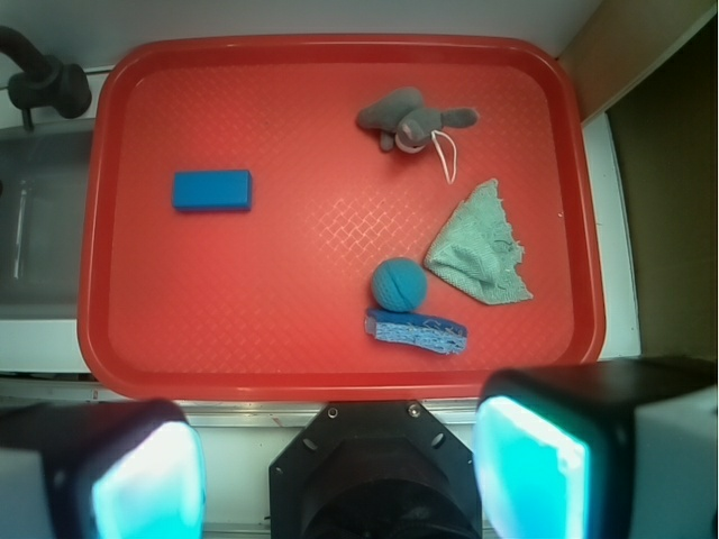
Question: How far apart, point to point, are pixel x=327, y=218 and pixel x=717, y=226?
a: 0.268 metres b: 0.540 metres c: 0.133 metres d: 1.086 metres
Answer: a

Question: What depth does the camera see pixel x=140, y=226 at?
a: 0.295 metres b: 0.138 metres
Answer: a

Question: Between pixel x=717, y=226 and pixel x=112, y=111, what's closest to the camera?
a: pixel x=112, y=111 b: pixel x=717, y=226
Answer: b

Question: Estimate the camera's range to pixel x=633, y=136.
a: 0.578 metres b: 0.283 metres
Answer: b

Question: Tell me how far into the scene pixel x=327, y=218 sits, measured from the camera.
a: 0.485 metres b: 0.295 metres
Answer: b

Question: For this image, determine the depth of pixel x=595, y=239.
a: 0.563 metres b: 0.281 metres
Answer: b

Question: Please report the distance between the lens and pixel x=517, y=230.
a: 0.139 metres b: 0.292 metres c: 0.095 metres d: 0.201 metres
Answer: b

